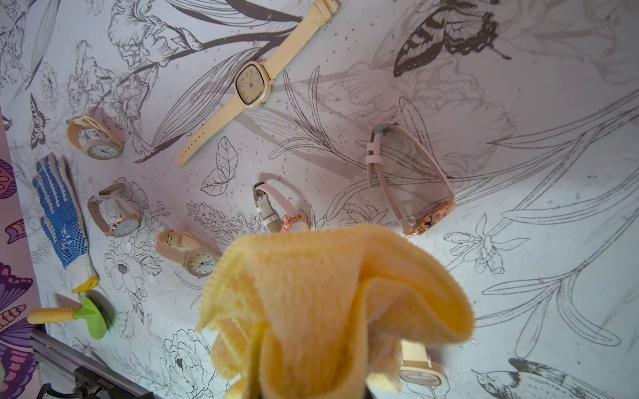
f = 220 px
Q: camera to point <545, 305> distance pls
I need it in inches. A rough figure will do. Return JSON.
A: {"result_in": 6}
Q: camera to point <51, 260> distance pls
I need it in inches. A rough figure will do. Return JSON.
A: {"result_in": 17}
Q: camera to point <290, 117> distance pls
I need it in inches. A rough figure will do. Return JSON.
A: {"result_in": 8}
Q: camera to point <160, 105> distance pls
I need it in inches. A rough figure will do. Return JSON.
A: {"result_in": 10}
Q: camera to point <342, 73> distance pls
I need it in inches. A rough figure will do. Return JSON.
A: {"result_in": 7}
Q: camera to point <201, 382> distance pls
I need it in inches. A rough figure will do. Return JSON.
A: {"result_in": 12}
